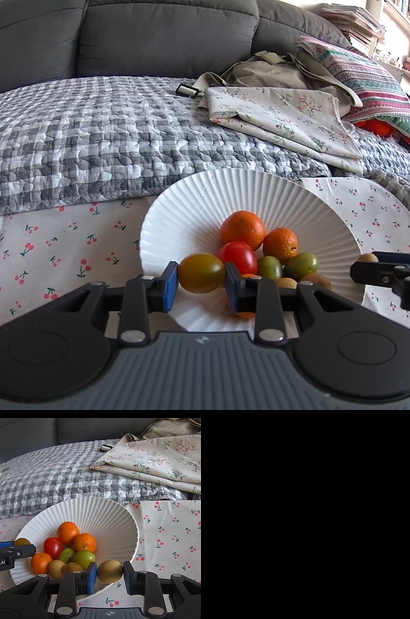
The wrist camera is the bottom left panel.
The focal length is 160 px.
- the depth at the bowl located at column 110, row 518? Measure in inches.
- about 10.7in
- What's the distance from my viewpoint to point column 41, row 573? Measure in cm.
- about 20.4cm
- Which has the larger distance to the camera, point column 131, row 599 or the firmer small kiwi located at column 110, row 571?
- point column 131, row 599
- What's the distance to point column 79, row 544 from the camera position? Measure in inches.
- about 9.1in
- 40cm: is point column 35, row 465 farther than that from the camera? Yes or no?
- yes
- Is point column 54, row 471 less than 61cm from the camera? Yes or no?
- yes
